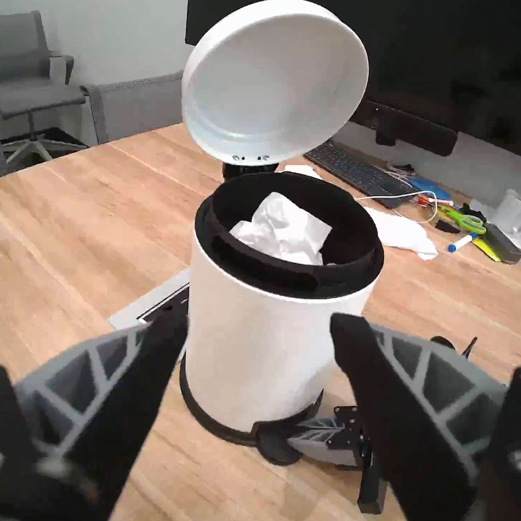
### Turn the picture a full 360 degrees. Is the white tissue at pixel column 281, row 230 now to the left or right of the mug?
left

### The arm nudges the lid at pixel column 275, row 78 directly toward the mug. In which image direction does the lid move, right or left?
right

